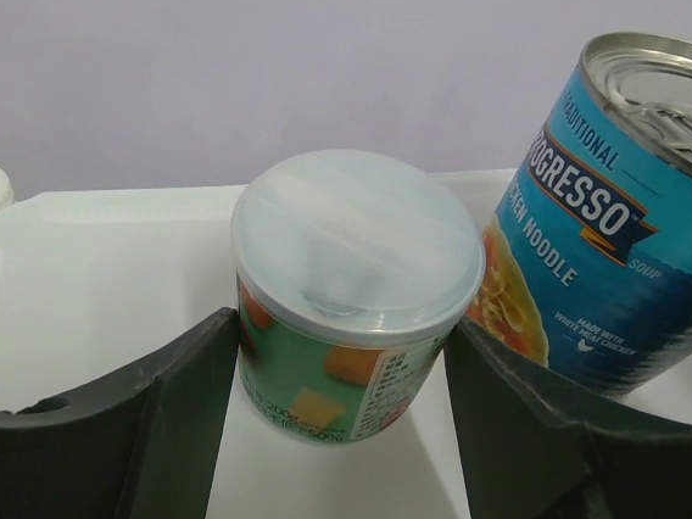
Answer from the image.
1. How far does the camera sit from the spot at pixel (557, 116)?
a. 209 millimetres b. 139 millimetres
b
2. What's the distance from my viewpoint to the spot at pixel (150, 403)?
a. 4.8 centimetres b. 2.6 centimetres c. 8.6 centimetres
c
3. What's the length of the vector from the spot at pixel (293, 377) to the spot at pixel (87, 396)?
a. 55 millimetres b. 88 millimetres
a
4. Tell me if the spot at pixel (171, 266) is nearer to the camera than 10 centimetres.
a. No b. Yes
a
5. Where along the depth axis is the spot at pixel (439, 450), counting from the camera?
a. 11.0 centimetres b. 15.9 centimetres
b
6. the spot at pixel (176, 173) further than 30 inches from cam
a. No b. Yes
a
